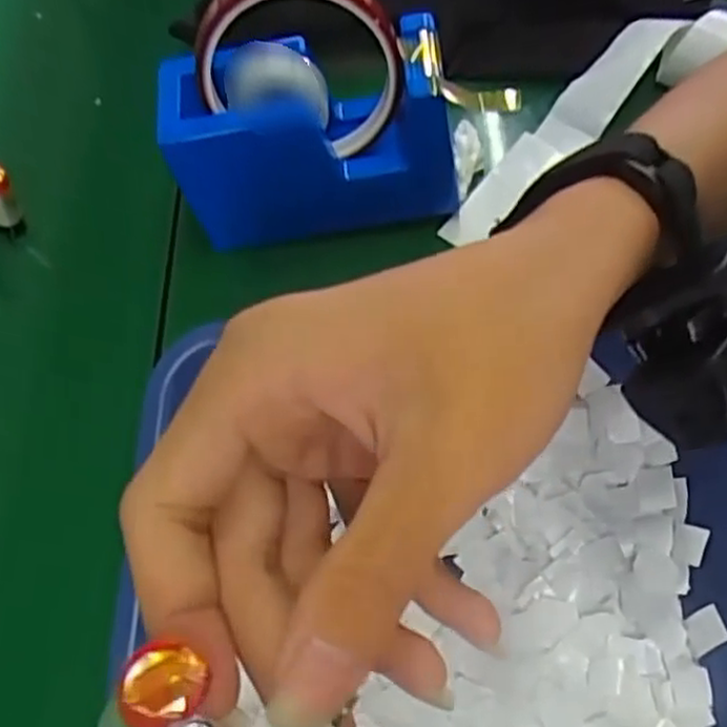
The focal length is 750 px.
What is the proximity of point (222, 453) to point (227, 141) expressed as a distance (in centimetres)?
23.1

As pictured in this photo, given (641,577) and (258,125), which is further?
(258,125)

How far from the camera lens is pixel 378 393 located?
0.519ft

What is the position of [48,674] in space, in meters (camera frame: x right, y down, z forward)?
(-0.193, 0.192, 0.450)

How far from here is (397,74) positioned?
35.1cm

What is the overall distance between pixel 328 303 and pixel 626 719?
0.209 m

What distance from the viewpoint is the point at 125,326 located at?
0.496 metres

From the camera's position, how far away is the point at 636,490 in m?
0.314

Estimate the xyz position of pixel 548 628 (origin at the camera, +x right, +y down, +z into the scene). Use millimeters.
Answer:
(74, 105, 282)

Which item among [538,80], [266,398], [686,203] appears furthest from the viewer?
[538,80]

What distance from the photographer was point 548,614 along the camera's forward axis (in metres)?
0.285

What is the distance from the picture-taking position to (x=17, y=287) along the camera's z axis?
45.9 cm

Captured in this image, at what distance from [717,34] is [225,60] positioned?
0.841 feet

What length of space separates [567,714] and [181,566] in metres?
0.180

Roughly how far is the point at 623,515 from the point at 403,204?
18.7 centimetres

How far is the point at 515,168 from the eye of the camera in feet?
1.361

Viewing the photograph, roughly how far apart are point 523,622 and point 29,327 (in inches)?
13.38

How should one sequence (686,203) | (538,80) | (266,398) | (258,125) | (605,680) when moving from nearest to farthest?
(266,398) < (686,203) < (605,680) < (258,125) < (538,80)

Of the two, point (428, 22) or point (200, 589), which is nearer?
point (200, 589)

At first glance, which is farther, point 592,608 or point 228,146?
point 228,146

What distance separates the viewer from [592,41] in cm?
43.7

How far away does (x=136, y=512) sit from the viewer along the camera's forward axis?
157mm

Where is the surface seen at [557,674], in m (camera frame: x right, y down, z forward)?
(0.075, 0.120, 0.272)
